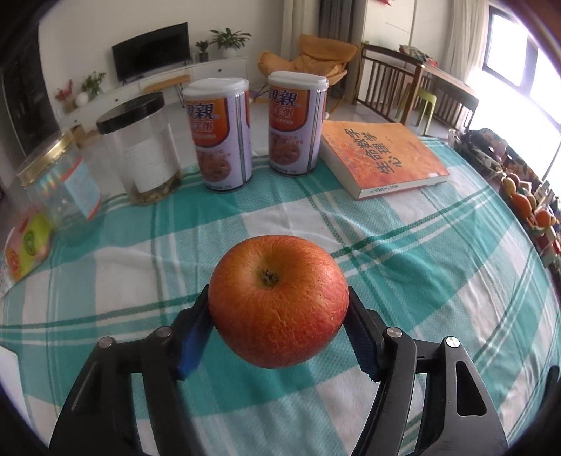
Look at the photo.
Q: Looking at this photo, what's the depth of the spot at pixel (193, 337)?
1. 14.4 centimetres 2. 7.3 centimetres
A: 2
Q: The spot at pixel (154, 317) closer than 30 centimetres to the lens?
1. Yes 2. No
A: 1
Q: What's the range from the camera to the spot at pixel (153, 215)?
1. 13.2 centimetres 2. 21.8 centimetres
A: 2
